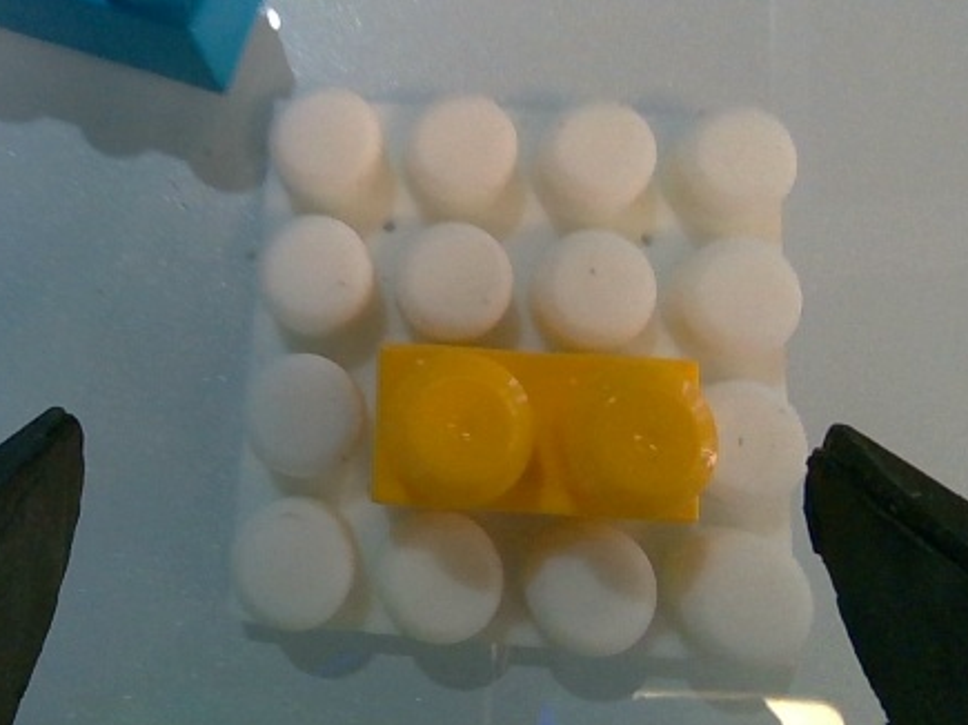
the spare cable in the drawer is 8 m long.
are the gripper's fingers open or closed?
they're open, with a wide gap between them.

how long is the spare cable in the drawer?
the spare cable is 8 m long.

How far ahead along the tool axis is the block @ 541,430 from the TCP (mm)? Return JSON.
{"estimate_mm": 51}

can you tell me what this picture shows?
a close view from above of a small yellow block sitting on a white studded block between two dark gripper fingers, with part of a blue object in the top left corner.

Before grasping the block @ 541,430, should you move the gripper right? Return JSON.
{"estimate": true}

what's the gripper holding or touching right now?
nothing that i can see

